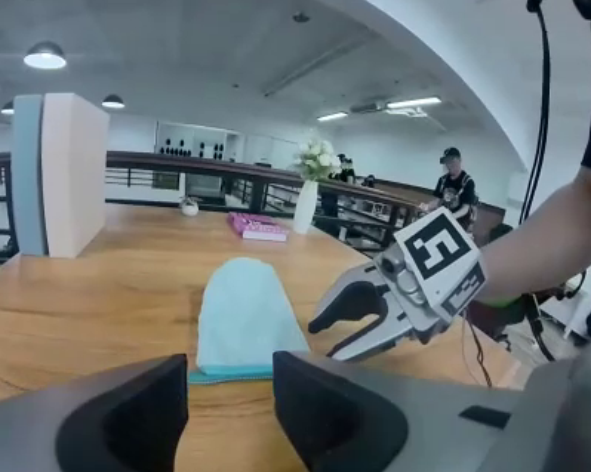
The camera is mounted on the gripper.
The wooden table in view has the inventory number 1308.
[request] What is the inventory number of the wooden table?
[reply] The wooden table's inventory number is 1308.
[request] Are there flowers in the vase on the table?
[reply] Yes, there are.
[request] Need depth of the pouch at pixel x=246, y=315 from the camera.
[reply] 11.0 inches, roughly.
[request] Where along the depth axis is the white block at pixel x=59, y=175, counting from the camera?
[reply] Depth: 9.6 inches.
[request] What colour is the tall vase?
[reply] White.
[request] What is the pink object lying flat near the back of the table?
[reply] It looks like a pink book.
